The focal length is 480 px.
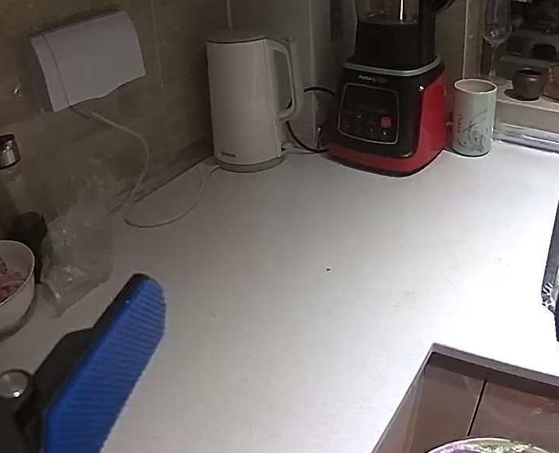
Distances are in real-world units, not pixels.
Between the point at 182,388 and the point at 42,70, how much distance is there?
1.523ft

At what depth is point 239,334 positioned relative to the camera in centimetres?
57.7

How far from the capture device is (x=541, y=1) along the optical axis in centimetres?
89.0

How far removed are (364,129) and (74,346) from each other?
81.9 cm

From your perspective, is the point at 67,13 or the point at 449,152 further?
the point at 449,152

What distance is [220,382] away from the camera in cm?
51.6

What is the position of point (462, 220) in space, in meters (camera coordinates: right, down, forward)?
(0.286, -0.005, 0.725)

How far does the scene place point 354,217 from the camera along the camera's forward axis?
765mm

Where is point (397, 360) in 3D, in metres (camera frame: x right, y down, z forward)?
(0.126, 0.152, 0.514)

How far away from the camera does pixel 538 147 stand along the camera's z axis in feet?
2.93

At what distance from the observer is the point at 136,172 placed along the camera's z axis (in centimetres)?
87.4

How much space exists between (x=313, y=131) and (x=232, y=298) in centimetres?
46.3

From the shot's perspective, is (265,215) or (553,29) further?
(553,29)

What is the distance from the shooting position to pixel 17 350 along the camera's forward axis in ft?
1.85

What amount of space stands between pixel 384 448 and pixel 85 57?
26.00 inches

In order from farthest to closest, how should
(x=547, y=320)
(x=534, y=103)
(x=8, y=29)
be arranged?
(x=534, y=103) > (x=8, y=29) > (x=547, y=320)

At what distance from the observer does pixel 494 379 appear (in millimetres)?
523
